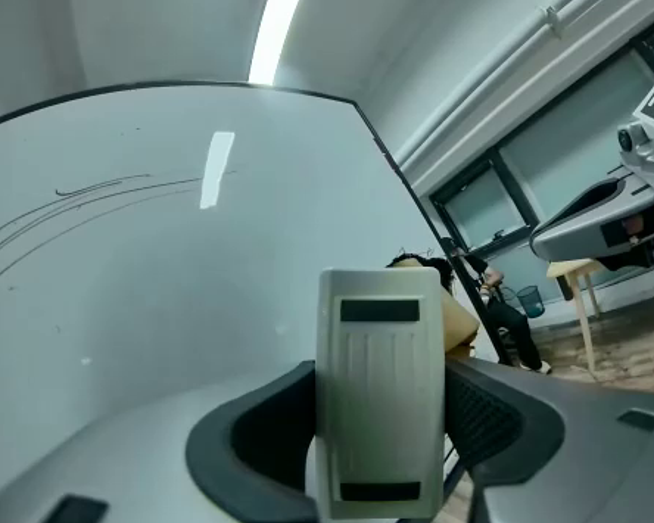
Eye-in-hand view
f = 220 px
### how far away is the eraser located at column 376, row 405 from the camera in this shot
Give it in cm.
7.4

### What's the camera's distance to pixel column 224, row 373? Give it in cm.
23.9

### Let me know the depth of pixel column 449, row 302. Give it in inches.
3.9

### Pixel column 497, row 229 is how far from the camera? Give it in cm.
234.2

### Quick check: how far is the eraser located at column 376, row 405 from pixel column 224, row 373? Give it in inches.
8.9

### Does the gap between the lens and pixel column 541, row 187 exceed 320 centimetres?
no

